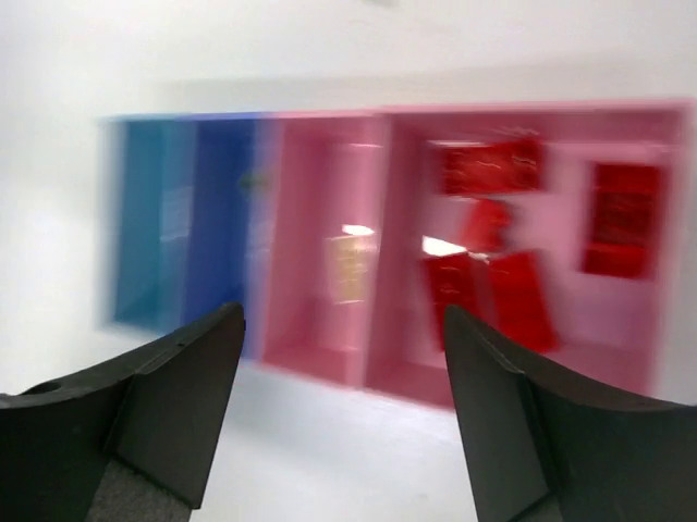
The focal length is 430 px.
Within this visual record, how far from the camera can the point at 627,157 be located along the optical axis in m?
0.25

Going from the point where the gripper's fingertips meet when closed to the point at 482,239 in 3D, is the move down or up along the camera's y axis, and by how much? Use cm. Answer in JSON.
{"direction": "up", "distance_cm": 3.1}

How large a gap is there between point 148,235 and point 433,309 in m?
0.25

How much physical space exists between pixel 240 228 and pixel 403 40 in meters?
0.20

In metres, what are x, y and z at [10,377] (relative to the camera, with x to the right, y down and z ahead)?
(-0.427, 0.147, 0.519)

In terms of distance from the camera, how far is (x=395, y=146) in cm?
25.9

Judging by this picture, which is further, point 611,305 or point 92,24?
point 92,24

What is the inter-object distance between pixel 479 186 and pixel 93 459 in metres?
0.25

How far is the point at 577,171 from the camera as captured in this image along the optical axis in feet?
0.85

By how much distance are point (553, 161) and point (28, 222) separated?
548 mm

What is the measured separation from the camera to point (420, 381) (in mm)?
277

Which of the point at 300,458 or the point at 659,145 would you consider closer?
the point at 659,145

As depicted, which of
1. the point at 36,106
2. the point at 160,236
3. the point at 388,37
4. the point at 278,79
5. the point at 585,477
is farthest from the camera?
the point at 36,106

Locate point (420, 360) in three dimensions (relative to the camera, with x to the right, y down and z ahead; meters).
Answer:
(0.045, 0.073, 0.305)

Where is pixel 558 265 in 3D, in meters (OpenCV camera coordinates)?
(0.125, 0.005, 0.266)

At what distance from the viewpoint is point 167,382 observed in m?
0.09

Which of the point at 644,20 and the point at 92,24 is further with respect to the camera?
the point at 92,24

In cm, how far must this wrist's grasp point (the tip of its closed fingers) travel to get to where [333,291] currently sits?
18.2

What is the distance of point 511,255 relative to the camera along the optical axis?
26.0cm

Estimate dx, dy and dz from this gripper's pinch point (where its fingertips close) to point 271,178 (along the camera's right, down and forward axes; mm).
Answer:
(-50, -70, 126)

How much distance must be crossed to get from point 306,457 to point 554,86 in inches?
13.07

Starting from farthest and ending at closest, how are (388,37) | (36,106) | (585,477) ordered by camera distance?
(36,106) → (388,37) → (585,477)

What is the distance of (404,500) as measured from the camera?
0.32 metres

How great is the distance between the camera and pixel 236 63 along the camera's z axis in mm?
358

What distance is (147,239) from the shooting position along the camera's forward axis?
0.37 m

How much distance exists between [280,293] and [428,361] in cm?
11.5

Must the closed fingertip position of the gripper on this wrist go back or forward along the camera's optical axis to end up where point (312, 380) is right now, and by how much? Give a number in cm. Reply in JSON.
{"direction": "forward", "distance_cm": 12.3}
